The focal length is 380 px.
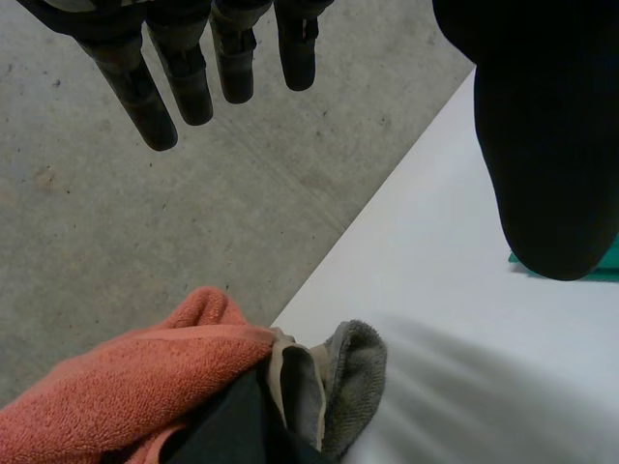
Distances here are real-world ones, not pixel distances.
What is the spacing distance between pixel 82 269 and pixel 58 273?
0.03 metres

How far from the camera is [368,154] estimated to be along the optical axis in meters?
0.71

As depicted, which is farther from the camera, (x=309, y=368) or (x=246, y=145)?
(x=246, y=145)

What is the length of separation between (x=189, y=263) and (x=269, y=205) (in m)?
0.16

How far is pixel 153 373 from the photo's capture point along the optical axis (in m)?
0.23

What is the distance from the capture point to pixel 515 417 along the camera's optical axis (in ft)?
0.69

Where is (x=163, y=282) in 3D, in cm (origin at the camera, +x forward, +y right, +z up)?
(60.0, -23.2, -7.5)

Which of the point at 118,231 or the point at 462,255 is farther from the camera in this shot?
the point at 118,231

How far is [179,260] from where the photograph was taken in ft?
1.99

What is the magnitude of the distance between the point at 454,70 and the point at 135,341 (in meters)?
0.78

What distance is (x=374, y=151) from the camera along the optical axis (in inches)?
28.16

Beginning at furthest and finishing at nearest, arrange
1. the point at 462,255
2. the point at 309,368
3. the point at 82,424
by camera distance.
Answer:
1. the point at 462,255
2. the point at 309,368
3. the point at 82,424

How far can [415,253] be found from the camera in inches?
16.72

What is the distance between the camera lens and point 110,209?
0.57m

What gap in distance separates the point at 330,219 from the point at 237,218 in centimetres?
16.6

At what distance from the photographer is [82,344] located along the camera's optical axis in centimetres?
56.4

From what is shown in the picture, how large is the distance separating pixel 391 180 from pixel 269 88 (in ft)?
0.88

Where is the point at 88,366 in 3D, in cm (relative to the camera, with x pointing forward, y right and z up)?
(23.4, -13.8, -8.2)

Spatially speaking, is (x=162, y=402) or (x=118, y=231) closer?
(x=162, y=402)

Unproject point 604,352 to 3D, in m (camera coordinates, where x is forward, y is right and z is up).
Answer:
(0.199, 0.155, -0.062)

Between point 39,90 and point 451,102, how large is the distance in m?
0.70

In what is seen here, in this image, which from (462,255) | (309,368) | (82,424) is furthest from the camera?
(462,255)

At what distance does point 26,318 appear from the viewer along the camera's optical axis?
0.54m
